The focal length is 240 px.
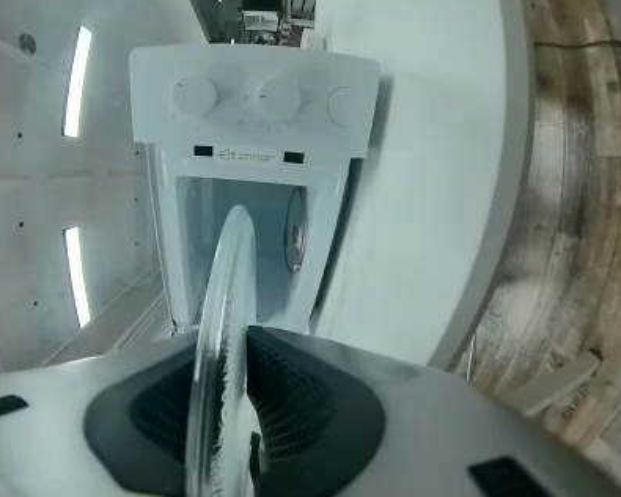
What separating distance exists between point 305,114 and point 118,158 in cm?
434.9

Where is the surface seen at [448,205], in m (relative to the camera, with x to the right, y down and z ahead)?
(0.088, -0.025, 0.148)

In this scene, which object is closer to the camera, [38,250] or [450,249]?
[450,249]

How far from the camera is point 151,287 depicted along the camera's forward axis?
379.1 cm

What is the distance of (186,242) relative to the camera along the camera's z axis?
0.30m

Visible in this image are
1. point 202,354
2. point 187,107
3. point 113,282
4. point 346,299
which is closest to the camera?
point 202,354

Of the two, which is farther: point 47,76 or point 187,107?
point 47,76

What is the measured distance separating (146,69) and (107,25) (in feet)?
12.94

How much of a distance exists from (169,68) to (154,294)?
4.53 meters

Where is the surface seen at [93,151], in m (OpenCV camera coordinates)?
(-3.069, -1.373, 2.319)

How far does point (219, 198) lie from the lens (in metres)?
0.52

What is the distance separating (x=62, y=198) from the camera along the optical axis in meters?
1.92

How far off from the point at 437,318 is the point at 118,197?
4458 millimetres

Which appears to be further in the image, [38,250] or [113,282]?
[113,282]

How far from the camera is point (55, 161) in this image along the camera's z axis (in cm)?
169.5

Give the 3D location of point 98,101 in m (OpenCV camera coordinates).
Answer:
(-2.874, -2.071, 2.071)

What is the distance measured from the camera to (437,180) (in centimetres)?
15.8

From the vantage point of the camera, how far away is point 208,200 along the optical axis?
480 mm

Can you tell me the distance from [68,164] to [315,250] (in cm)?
360.2

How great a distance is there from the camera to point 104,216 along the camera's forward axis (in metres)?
2.79

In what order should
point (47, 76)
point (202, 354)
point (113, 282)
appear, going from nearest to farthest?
point (202, 354), point (47, 76), point (113, 282)

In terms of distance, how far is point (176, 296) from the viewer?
1.099ft

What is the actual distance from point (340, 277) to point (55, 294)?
3.69 metres
